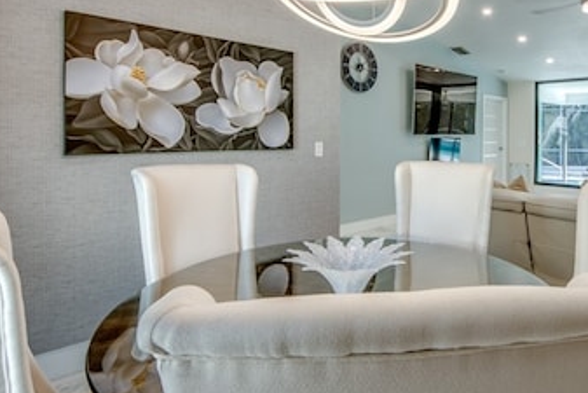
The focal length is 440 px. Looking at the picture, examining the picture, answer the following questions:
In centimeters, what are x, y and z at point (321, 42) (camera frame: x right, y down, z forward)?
(22, -116, 322)

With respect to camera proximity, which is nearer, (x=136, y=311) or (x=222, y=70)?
(x=136, y=311)

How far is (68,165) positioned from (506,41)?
4790 millimetres

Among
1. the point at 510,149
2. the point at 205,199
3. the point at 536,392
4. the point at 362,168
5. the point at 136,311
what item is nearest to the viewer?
the point at 536,392

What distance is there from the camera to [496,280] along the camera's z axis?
4.97 feet

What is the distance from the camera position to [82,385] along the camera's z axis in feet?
8.62

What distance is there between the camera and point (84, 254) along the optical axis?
2.64 m

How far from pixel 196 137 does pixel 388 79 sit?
334 cm

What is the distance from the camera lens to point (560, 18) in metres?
3.85

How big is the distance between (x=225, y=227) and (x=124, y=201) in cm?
77

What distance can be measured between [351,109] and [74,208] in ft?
10.8

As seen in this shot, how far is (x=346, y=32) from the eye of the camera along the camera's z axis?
5.80 ft

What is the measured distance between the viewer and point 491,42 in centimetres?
508

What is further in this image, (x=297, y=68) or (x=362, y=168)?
(x=362, y=168)

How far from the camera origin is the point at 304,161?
326 cm

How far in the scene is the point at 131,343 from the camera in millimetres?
1309

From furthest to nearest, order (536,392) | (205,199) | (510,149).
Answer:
(510,149) > (205,199) > (536,392)

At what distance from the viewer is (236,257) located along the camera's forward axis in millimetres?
2007

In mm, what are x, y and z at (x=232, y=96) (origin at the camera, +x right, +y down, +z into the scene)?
(-358, -653, 2909)

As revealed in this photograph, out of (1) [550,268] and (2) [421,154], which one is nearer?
(1) [550,268]

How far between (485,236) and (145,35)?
216 cm

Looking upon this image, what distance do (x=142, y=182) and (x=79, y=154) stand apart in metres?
0.73

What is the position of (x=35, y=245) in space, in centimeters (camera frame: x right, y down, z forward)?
(-118, 20, 254)
